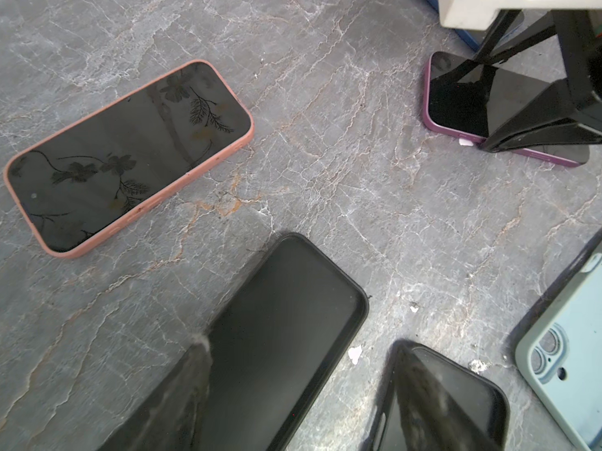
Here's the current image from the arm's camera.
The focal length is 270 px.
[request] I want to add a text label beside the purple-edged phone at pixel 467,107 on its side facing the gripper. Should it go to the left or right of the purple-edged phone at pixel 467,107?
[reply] Left
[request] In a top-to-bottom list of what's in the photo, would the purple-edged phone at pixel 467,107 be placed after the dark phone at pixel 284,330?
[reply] No
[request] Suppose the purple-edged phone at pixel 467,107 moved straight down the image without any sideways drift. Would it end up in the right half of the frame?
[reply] Yes
